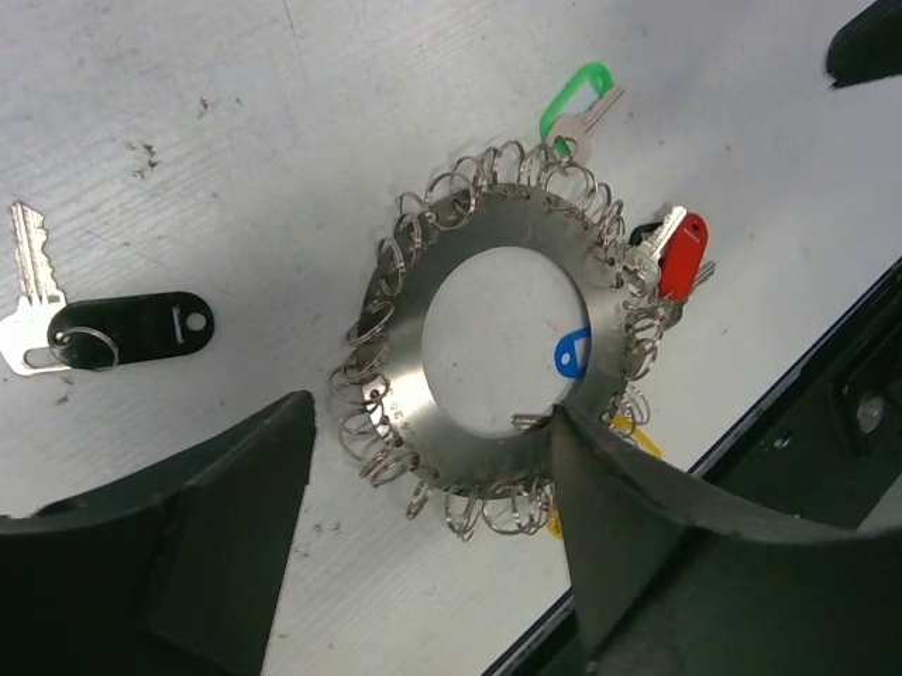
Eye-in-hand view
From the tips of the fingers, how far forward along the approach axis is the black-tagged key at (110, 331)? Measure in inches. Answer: 1.3 inches.
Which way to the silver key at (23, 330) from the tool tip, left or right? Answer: Left.
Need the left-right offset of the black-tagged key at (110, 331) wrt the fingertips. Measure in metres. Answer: 0.104 metres left.
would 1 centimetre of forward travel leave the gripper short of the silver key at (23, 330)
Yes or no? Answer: Yes.
